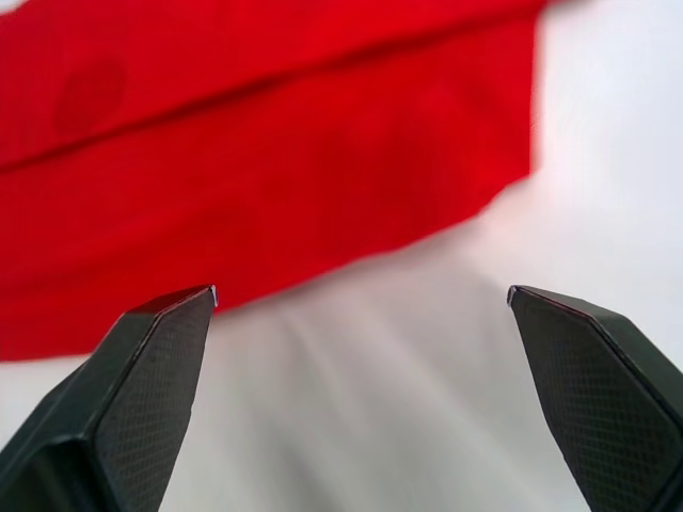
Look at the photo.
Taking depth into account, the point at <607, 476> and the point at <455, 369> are 53mm apart.
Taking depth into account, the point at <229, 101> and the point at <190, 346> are 115mm apart.
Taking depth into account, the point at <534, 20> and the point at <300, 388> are 136mm apart.
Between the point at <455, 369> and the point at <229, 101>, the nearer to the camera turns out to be the point at <455, 369>.
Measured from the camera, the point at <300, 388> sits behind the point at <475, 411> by 23mm.
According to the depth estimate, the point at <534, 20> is 126mm from the camera.
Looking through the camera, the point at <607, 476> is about 67mm away.
